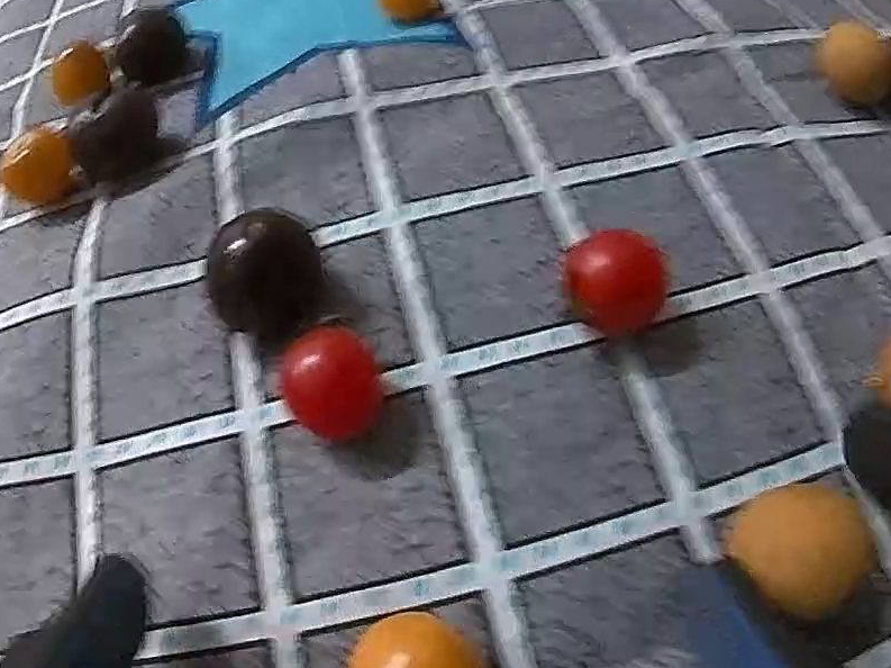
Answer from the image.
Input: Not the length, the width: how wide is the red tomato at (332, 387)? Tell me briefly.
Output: The physical width of the red tomato at (332, 387) comes out to 18 mm.
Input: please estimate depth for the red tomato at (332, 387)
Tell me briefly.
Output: The red tomato at (332, 387) has a depth from the camera of 125 mm.
